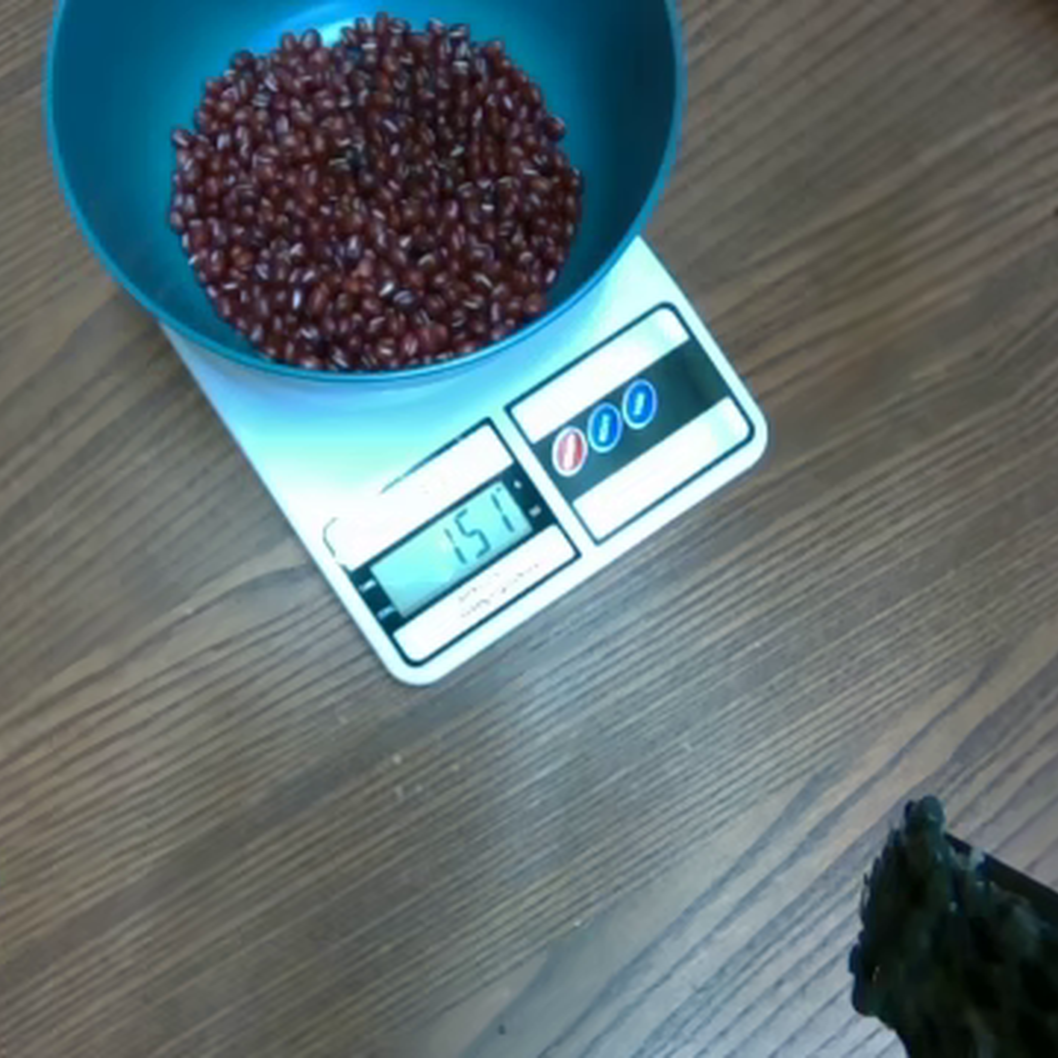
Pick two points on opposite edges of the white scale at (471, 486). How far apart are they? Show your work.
True size ≈ 15.1 cm
Opposite edges: (288, 516), (665, 270)
Size in pixels = √((665 − 288)² + (516 − 270)²) = 450 px
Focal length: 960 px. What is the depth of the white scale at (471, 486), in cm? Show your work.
Distance from the camera = focal length × true size / size in pixels = 960 × 15.1 / 450 = 32.2 cm
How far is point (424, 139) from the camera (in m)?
0.299
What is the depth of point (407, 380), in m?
0.237
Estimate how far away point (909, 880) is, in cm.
9.2
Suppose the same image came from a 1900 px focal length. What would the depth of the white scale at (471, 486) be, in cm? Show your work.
Distance from the camera = focal length × true size / size in pixels = 1900 × 15.1 / 450 = 63.8 cm
